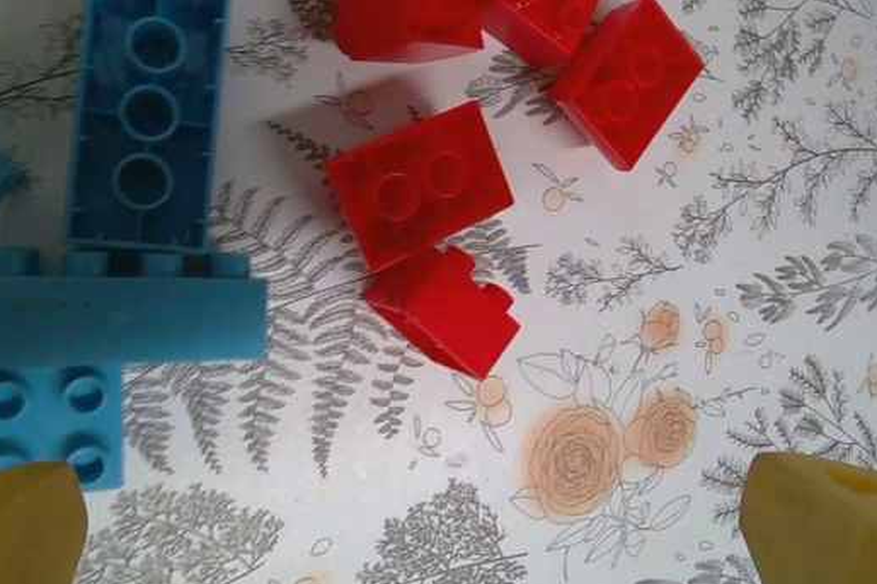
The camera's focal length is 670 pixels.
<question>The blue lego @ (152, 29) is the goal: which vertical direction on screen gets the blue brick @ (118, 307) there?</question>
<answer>Up</answer>
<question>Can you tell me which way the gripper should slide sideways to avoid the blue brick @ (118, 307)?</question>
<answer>Right</answer>
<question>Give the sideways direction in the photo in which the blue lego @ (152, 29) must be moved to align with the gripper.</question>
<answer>Right</answer>
